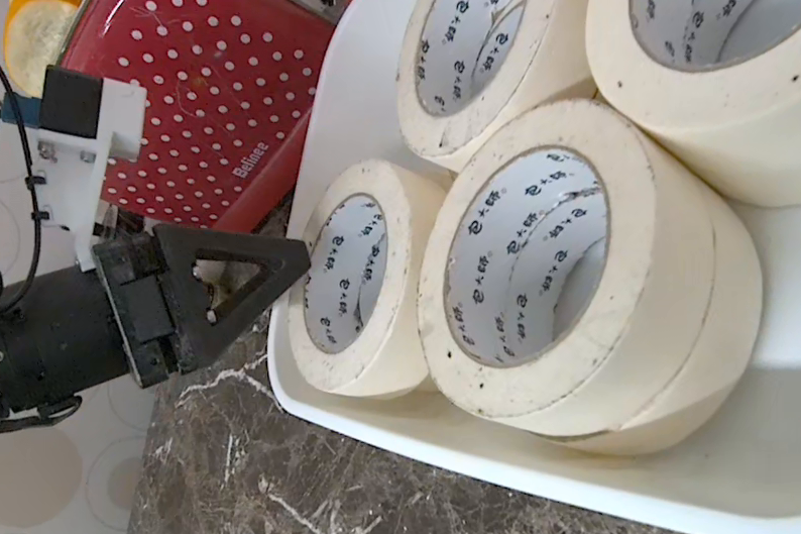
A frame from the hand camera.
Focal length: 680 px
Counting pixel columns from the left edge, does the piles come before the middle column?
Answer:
no
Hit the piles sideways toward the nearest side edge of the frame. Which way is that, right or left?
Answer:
right
